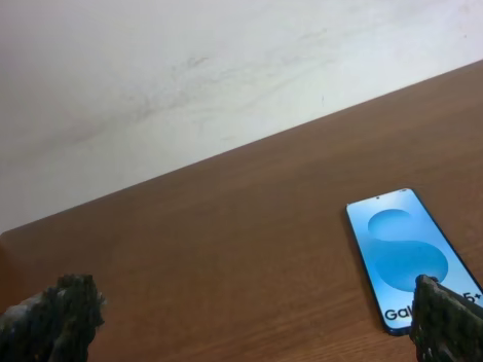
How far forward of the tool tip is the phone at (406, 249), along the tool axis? 0.169 metres
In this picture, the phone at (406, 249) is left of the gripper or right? Right
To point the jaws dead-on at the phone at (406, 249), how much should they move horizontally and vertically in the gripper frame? 0.130 metres to the right, then 0.116 metres down
